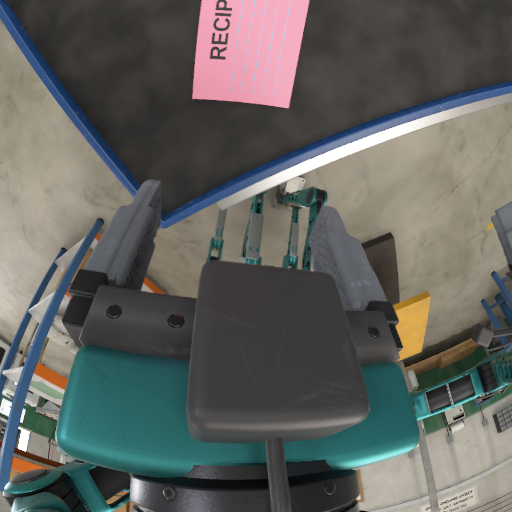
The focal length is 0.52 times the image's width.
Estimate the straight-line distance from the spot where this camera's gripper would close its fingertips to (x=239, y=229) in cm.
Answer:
132.3

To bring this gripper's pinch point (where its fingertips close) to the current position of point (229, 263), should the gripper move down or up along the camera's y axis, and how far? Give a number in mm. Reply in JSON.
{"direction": "down", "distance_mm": 29}

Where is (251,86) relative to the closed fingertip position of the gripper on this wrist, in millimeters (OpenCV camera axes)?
(6, -102, 17)

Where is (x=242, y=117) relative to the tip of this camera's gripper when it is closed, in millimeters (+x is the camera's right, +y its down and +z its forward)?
(-1, -84, 36)

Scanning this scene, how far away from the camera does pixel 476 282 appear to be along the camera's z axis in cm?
200.9

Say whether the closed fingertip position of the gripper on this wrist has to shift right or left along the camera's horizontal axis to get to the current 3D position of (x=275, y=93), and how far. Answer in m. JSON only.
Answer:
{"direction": "right", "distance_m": 0.024}

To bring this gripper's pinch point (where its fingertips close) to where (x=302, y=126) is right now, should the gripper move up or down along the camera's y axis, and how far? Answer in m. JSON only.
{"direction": "up", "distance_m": 0.081}

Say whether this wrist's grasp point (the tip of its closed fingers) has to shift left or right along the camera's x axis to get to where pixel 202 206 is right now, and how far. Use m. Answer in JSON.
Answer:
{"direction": "left", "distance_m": 0.040}

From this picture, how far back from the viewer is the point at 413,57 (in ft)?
0.489

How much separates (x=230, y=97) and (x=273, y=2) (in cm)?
8.4

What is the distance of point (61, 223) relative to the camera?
4.414ft

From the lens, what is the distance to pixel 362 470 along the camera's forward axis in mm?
2599

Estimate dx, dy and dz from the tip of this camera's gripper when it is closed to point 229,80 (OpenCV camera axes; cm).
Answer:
(-1.1, -10.6, 1.3)

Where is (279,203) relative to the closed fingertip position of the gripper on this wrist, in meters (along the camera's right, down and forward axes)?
(0.121, -0.221, 1.072)

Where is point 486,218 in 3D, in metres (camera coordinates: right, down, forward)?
(1.759, -0.286, 1.458)

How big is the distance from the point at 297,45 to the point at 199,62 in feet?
0.242

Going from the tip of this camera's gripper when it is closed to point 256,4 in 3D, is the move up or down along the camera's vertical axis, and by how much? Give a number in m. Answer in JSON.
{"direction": "up", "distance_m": 0.151}

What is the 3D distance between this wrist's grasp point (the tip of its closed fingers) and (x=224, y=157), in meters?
0.085

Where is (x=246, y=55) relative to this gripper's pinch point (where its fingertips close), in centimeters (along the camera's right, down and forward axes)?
(0.2, -12.1, -0.1)

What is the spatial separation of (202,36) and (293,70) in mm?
73
